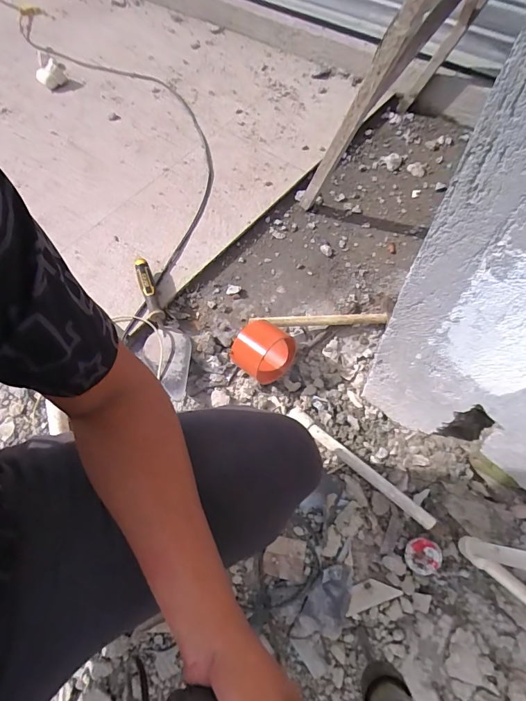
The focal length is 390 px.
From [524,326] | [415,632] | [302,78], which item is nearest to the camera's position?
[524,326]

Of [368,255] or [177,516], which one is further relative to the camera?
[368,255]

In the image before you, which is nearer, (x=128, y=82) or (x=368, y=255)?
(x=368, y=255)

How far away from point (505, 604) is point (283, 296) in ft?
2.187

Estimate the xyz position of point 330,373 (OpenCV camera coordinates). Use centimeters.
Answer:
(13.8, 4.8, 80.4)

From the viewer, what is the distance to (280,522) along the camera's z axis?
503 millimetres

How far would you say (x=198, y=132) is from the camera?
1138 mm

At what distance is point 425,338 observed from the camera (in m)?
0.487

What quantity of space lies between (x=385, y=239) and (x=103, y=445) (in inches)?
31.33

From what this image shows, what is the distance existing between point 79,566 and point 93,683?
34.4cm

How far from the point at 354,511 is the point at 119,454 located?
448 mm

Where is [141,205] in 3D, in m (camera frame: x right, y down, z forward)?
(-0.316, -0.375, 1.019)

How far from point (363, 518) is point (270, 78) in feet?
4.263

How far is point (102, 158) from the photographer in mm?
1133

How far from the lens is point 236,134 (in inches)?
44.40

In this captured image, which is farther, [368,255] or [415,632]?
[368,255]

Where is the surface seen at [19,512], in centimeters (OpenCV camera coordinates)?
(-23.1, 15.3, 37.2)

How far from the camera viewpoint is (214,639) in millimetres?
310

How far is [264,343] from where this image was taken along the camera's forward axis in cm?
73.0

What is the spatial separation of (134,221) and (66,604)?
2.754 ft

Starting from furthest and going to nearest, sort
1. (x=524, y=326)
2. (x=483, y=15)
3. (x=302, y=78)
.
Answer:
(x=302, y=78) > (x=483, y=15) > (x=524, y=326)

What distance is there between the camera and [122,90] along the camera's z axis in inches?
49.98

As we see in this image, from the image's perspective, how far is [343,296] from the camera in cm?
88.9
